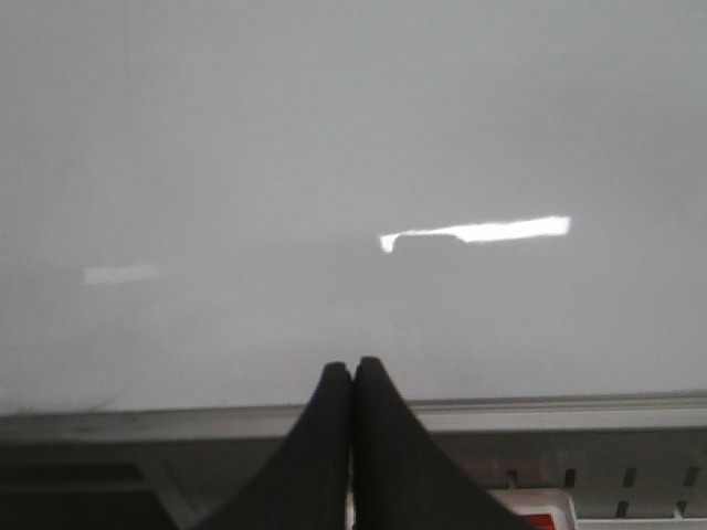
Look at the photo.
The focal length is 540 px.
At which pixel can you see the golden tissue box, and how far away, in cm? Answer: I don't see a golden tissue box.
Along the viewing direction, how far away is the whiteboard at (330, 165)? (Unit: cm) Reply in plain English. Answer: 30.0cm, roughly.
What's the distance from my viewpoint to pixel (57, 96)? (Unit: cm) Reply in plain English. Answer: It's about 32.3cm away.
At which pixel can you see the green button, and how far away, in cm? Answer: I don't see the green button anywhere in the frame.
